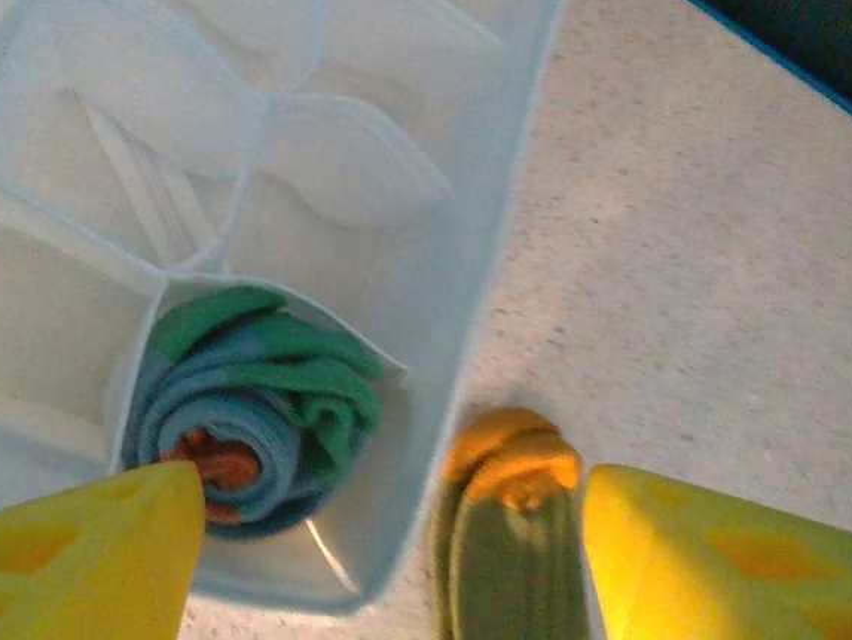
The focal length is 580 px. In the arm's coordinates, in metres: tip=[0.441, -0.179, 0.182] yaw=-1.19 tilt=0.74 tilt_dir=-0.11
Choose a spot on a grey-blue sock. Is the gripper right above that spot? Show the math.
Grey-blue sock: pixel (257, 410)
Going straight down, the gripper lands at: (291, 448)
Gap right in the image ~ -0.009 m
Gap up in the image ~ 0.010 m
Image right, in the arm's axes = (cos(yaw), sin(yaw)) = (cos(-1.19), sin(-1.19)) = (0.372, -0.928)
Image up, in the arm's axes = (-sin(yaw), cos(yaw)) = (0.928, 0.372)
Move = gap right * image right + gap up * image up = -0.009 * (0.372, -0.928) + 0.010 * (0.928, 0.372) = (0.006, 0.012) m
New position = tip + move = (0.441, -0.179) + (0.006, 0.012) = (0.447, -0.167) m
Length of the move = sqrt(0.006**2 + 0.012**2) = 0.013 m
Lined up (within 0.02 m)? 0.013 < 0.02, so yes
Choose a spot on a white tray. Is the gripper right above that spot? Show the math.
White tray: pixel (497, 222)
Going straight down, the gripper lands at: (291, 448)
Gap right in the image ~ 0.064 m
Gap up in the image ~ 0.068 m
Image right, in the arm's axes = (cos(yaw), sin(yaw)) = (cos(-1.19), sin(-1.19)) = (0.372, -0.928)
Image up, in the arm's axes = (-sin(yaw), cos(yaw)) = (0.928, 0.372)
Move = gap right * image right + gap up * image up = 0.064 * (0.372, -0.928) + 0.068 * (0.928, 0.372) = (0.087, -0.034) m
New position = tip + move = (0.441, -0.179) + (0.087, -0.034) = (0.528, -0.213) m
Length of the move = sqrt(0.087**2 + (-0.034)**2) = 0.093 m
Lined up (within 0.02 m)? 0.093 >= 0.02, so no
